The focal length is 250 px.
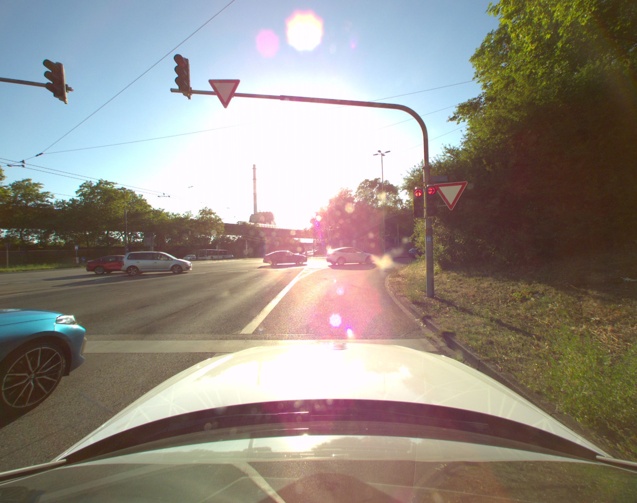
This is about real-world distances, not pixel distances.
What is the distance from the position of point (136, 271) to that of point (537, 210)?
71.7 feet

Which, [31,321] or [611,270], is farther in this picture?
[611,270]

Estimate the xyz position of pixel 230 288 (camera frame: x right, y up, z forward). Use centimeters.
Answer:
(-356, -148, 1018)

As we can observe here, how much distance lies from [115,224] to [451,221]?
73045 millimetres

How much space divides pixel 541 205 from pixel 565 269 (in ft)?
7.19

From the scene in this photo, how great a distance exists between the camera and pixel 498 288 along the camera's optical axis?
6.28m

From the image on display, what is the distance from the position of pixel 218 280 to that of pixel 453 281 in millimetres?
11162

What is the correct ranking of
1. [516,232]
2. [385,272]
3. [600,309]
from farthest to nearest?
[385,272]
[516,232]
[600,309]

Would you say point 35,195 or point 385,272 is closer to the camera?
point 385,272

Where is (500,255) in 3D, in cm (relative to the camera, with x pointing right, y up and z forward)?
(561, -13, 756)

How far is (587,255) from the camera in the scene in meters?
5.79

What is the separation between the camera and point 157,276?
55.5 ft

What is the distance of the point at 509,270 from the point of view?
23.3 ft

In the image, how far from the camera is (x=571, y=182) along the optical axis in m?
6.57

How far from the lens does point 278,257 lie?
24.8 metres

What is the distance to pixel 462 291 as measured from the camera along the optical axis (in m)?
6.91

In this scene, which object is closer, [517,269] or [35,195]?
[517,269]

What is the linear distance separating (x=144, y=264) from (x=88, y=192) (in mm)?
55263

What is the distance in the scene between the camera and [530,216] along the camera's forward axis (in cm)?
720

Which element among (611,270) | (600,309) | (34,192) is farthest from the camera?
(34,192)

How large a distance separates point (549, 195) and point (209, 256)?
228ft

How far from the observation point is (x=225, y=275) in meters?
15.7

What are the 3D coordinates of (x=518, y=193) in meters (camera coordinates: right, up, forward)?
(5.54, 1.57, 6.75)
